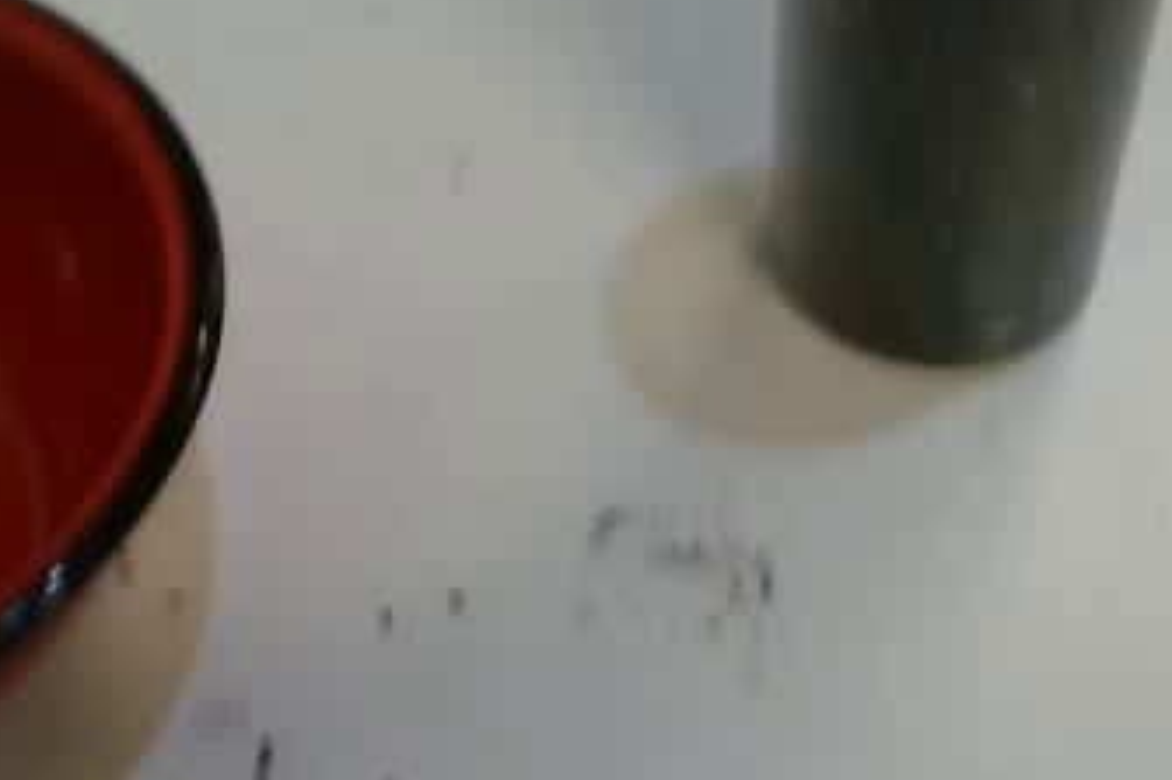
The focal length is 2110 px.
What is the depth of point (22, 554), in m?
0.366
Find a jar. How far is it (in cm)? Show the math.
Position in the image: (974, 92)
Opposite edges: (777, 52), (1140, 77)
Span in pixels = sqrt((1140 - 777)**2 + (77 - 52)**2) = 364 px
Actual span ~ 6.0 cm
Depth = focal length * actual span / span in pixels = 2110 * 6.0 / 364 = 34.8 cm
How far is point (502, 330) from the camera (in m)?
0.396
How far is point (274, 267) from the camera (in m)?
0.401
